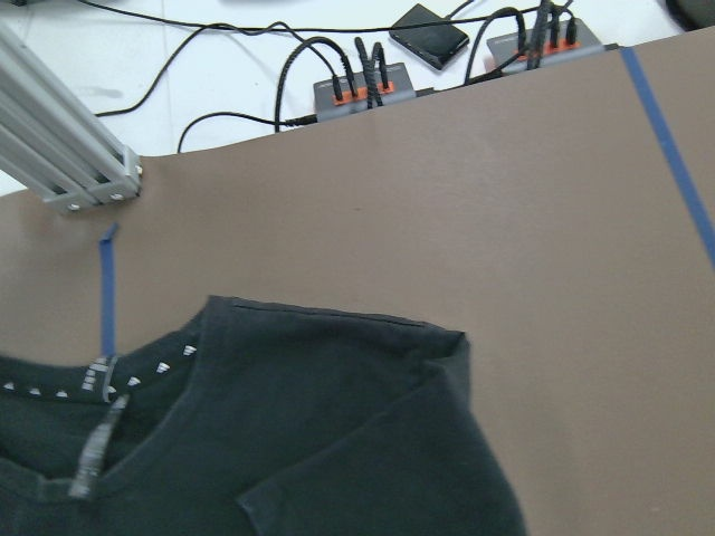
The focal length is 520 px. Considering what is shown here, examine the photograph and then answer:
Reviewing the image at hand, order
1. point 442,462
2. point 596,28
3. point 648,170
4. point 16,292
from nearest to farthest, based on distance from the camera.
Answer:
point 442,462 → point 648,170 → point 16,292 → point 596,28

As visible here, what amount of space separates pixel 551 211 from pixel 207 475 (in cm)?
27.8

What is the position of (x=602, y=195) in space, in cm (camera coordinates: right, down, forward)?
(16.4, -4.7, 34.7)

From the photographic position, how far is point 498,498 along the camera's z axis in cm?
27.7

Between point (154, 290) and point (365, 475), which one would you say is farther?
point (154, 290)

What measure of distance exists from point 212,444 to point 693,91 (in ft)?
1.327

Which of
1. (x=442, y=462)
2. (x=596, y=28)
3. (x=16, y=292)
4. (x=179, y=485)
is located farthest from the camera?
(x=596, y=28)

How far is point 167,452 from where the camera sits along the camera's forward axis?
317mm

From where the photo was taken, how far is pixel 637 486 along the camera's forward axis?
0.944 ft

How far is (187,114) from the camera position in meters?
0.544

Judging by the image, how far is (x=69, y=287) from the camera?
374 millimetres

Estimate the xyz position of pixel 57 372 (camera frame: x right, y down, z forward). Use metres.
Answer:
(-0.205, 0.072, 0.350)

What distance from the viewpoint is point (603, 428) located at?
0.300 metres

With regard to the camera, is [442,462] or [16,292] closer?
[442,462]

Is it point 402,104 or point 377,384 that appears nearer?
point 377,384

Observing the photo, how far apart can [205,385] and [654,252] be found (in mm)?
299

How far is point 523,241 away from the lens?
343 mm

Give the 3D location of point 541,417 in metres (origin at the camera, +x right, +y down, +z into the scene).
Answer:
(0.109, 0.090, 0.308)

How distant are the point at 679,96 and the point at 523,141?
0.373ft

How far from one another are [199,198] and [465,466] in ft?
0.850

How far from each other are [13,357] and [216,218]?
6.73 inches

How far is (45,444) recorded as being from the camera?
1.084 ft

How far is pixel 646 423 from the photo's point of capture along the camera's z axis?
0.297 m
